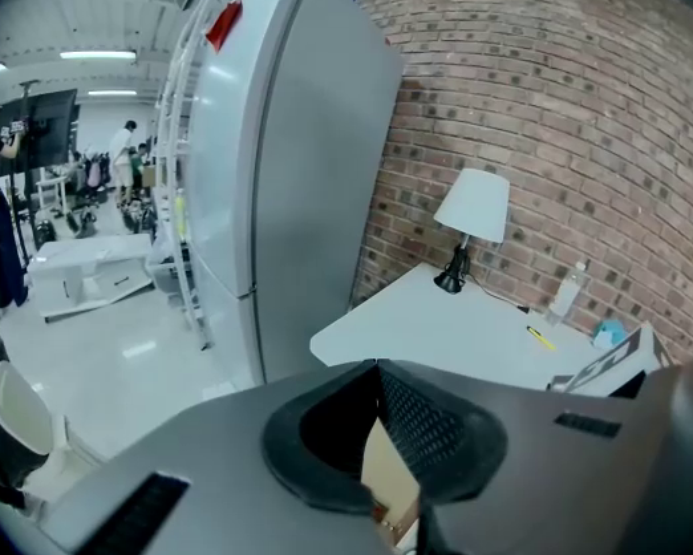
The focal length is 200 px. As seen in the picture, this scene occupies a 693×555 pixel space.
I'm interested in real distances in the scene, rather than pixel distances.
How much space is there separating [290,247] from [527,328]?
0.713 metres

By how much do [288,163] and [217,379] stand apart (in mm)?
1056

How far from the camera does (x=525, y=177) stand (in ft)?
1.471

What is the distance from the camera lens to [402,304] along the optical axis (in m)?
0.472

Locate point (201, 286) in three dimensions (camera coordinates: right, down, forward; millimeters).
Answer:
(-573, 41, 730)

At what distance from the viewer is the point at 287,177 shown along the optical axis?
443mm

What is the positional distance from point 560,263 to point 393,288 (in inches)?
22.80

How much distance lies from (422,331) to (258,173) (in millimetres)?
479

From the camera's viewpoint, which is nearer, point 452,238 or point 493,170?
point 493,170

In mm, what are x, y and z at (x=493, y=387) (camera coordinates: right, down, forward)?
(56, 45, 63)

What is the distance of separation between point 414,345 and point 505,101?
2.641ft

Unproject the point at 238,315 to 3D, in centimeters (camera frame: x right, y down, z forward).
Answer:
(-28.5, 10.1, 51.0)

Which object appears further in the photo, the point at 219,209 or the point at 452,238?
the point at 452,238

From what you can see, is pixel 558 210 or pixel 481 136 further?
pixel 481 136

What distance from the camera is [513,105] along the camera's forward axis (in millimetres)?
385

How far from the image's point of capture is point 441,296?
1.759 ft

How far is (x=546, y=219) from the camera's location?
44.4cm

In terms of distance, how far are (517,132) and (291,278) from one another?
867mm

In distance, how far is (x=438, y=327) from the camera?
0.413 m

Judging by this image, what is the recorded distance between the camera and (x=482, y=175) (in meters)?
0.408

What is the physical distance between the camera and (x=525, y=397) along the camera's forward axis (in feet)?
0.165
